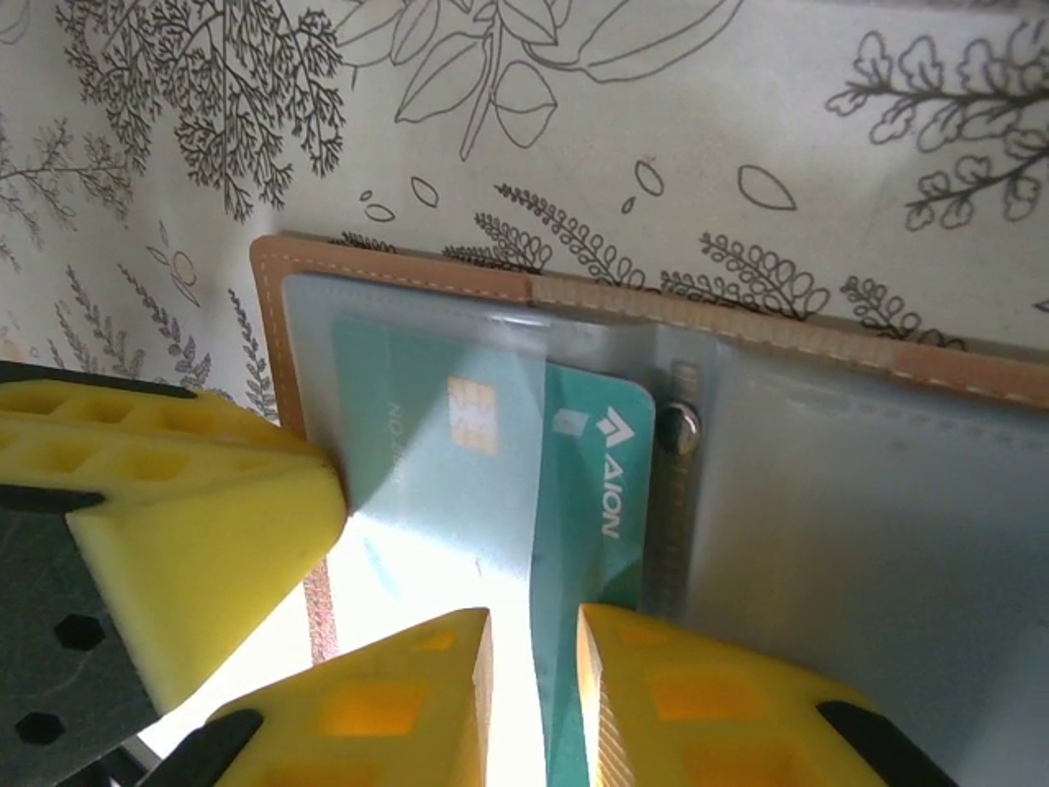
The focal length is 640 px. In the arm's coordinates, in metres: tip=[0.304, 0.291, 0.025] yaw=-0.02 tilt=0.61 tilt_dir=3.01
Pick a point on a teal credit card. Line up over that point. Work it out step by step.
Teal credit card: at (599, 418)
Going straight down, the gripper lands at: (546, 626)
Error right in the image ~ 0.007 m
Error up in the image ~ 0.035 m
Image right, in the arm's axes = (cos(yaw), sin(yaw)) = (cos(-0.02), sin(-0.02)) = (1.000, -0.020)
Image up, in the arm's axes = (-sin(yaw), cos(yaw)) = (0.020, 1.000)
Move = error right * image right + error up * image up = 0.007 * (1.000, -0.020) + 0.035 * (0.020, 1.000) = (0.008, 0.035) m
Target = tip + move = (0.304, 0.291) + (0.008, 0.035) = (0.312, 0.326) m
Distance to move = sqrt(0.008**2 + 0.035**2) = 0.036 m
Lined up already (within 0.02 m)? 0.036 >= 0.02, so no
